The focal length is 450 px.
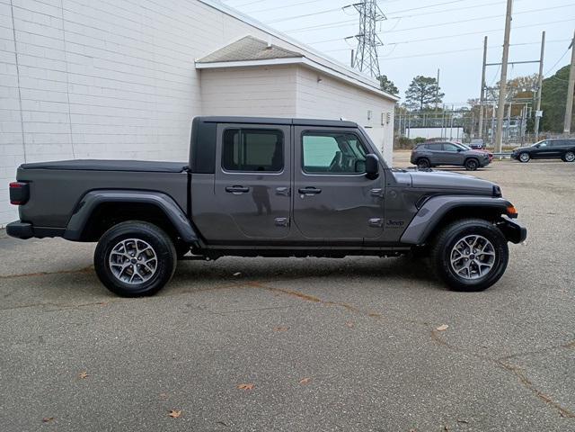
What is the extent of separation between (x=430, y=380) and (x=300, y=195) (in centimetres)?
244

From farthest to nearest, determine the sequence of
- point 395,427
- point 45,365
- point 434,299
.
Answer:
point 434,299 > point 45,365 > point 395,427

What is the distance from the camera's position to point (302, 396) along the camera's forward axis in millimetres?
3047

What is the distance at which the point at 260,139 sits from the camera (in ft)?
16.8

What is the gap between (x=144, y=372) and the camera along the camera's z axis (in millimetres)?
3379

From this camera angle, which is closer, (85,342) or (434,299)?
(85,342)

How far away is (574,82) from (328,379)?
1691 inches

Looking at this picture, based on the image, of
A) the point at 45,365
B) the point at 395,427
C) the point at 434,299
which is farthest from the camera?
the point at 434,299

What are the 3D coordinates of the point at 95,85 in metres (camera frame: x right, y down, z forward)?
(-4.22, -2.88, 9.92)

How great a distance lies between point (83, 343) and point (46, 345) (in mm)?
300

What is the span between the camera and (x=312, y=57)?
19469mm

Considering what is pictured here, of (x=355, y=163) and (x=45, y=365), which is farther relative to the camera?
(x=355, y=163)

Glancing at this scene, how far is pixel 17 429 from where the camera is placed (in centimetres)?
270

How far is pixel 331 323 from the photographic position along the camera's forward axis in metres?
4.25

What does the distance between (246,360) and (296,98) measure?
10021mm

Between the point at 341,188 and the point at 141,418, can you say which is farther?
the point at 341,188

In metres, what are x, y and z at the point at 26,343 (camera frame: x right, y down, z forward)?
(-2.23, 1.09, 3.86)

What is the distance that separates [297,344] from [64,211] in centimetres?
295

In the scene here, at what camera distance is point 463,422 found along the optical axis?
2.77 m

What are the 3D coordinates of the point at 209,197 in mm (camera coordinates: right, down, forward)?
(-858, -203, 4977)

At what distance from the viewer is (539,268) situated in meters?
6.11

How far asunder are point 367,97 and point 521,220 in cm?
1111

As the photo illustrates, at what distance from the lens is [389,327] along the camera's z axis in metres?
4.17
